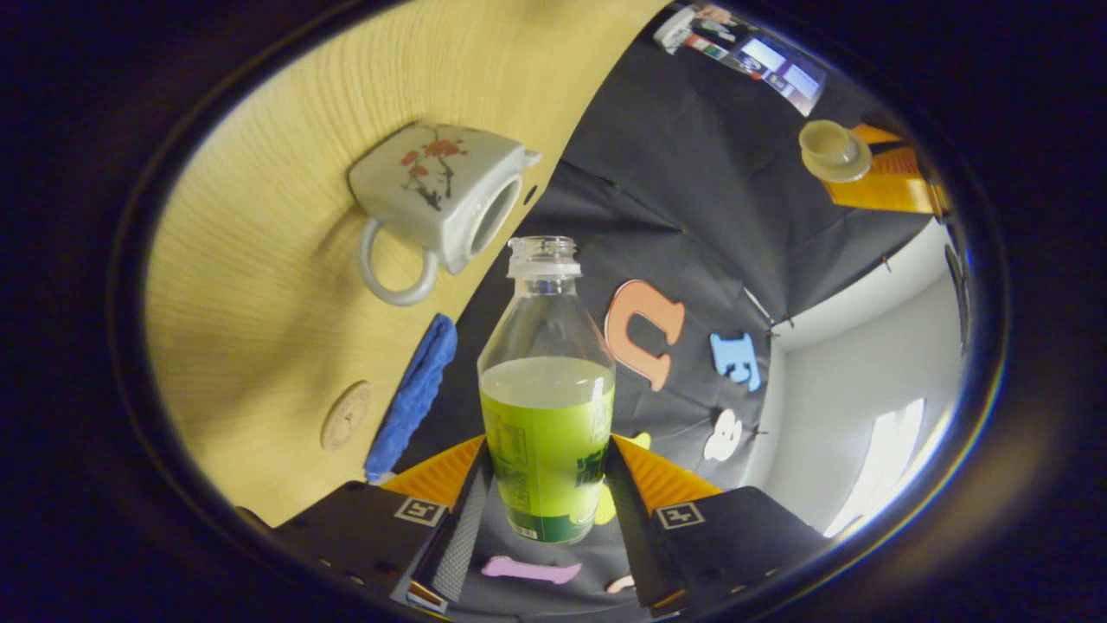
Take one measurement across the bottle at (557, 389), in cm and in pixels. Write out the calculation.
Physical span ≈ 5.6 cm
Opposite edges: (480, 389), (613, 389)
Span in pixels = 613 - 480 = 133 px
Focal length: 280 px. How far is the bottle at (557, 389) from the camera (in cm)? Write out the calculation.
Distance = focal length * physical span / span in pixels = 280 * 5.6 / 133 = 11.8 cm
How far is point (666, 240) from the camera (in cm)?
95.0
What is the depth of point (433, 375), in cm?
50.6
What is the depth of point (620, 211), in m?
0.89
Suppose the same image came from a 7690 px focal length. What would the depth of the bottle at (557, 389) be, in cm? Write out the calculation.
Distance = focal length * physical span / span in pixels = 7690 * 5.6 / 133 = 323.8 cm
